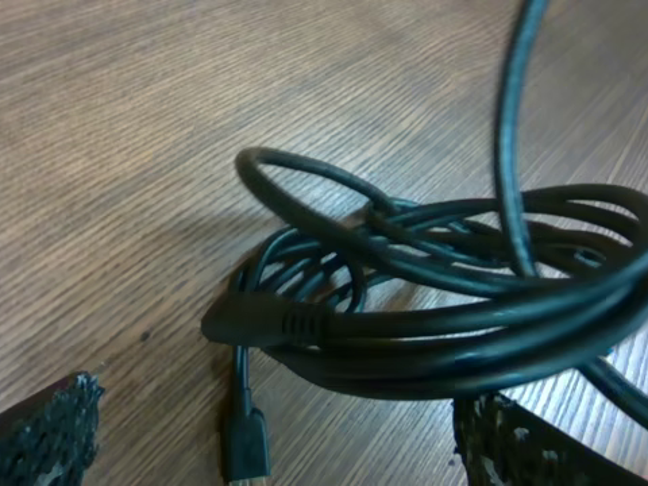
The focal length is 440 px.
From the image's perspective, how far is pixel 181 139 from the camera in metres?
0.173

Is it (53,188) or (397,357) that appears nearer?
(397,357)

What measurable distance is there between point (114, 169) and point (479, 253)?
146 mm

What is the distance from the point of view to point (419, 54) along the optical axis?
0.896ft

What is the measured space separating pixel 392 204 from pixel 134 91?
0.124m

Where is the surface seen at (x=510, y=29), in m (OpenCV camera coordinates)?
(0.140, -0.162, 0.343)

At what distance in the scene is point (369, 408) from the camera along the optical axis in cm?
17.9

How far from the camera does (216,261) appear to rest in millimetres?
164

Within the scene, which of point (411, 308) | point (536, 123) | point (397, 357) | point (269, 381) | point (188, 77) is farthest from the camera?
point (536, 123)

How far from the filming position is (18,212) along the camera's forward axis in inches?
5.27

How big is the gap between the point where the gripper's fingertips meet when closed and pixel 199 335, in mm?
67

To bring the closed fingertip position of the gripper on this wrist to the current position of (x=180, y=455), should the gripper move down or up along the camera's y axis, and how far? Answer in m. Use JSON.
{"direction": "down", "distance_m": 0.035}

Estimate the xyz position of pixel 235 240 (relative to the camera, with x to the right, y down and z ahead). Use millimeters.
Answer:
(-35, -1, 171)

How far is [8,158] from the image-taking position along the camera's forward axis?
137 millimetres

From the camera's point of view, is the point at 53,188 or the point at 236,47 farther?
the point at 236,47

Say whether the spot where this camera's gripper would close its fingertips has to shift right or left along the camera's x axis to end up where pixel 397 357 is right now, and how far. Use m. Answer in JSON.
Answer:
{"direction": "right", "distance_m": 0.025}

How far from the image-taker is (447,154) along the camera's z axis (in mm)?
256

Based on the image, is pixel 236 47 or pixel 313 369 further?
pixel 236 47

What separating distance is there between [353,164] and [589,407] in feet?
0.606

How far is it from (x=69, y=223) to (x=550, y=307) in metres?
0.142

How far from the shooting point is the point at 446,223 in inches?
8.20

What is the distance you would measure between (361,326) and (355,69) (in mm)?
183

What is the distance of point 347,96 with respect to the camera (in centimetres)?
22.9

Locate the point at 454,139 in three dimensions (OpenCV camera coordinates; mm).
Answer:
(75, -60, 263)

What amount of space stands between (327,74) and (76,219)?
0.144 meters

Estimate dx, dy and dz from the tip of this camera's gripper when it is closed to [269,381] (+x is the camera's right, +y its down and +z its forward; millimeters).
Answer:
(-11, 17, 66)

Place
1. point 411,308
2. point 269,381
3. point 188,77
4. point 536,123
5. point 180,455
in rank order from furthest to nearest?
point 536,123 > point 411,308 > point 188,77 > point 269,381 > point 180,455
